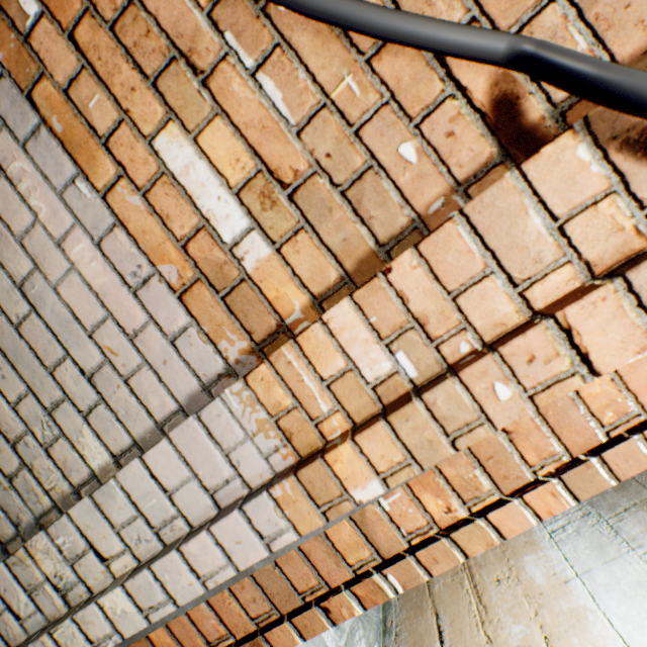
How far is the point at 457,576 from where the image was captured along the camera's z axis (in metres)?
2.44

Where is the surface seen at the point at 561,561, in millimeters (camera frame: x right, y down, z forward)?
(1521, 1521, 2066)

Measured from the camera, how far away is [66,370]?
0.90 meters

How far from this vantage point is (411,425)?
0.57m

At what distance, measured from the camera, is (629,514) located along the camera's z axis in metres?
2.04

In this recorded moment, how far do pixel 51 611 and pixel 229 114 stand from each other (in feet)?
4.52

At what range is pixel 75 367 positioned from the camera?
0.90 m

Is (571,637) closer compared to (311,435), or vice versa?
(311,435)

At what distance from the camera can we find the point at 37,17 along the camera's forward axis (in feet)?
2.52

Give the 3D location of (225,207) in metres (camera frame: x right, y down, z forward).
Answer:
(-0.23, -0.27, 0.75)

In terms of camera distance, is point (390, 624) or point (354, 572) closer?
point (354, 572)

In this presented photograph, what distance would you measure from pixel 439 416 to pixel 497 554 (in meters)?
2.63

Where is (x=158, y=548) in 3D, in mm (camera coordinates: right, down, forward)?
(-409, 556, 800)

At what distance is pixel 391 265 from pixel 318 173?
27cm

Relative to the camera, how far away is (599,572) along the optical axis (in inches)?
74.2

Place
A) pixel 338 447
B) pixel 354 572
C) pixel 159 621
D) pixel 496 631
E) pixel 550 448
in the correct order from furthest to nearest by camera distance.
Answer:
1. pixel 496 631
2. pixel 159 621
3. pixel 354 572
4. pixel 550 448
5. pixel 338 447

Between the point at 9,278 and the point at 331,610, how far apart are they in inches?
52.0

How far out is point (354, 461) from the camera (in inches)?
23.7

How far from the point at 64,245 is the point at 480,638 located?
2.94 m

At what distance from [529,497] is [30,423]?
140cm

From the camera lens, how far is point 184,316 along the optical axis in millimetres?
814

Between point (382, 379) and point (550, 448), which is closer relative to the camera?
point (382, 379)

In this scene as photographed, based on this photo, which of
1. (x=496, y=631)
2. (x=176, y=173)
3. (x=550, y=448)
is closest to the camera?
(x=176, y=173)
